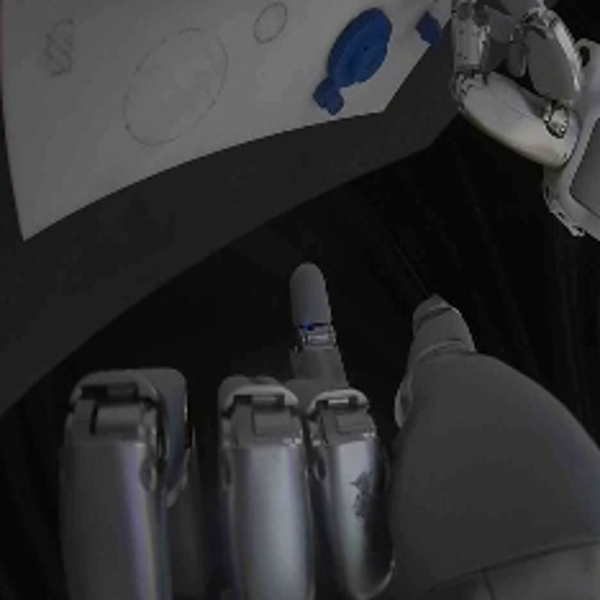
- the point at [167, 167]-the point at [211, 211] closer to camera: the point at [167, 167]
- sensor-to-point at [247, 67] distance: 20.5cm
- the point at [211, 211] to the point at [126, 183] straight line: 12.2cm
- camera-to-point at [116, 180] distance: 19.3cm
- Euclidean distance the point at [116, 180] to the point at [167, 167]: 3.7cm
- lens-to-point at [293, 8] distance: 18.8cm
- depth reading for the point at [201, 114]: 20.8cm
